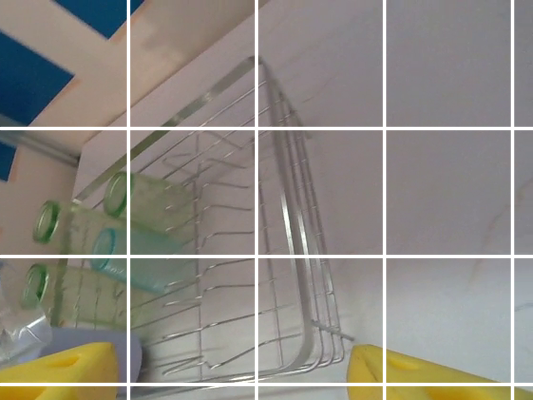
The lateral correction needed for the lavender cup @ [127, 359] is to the left.
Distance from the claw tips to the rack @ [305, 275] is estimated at 0.176 m.
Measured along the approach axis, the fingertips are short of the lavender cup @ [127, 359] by 0.278 m.
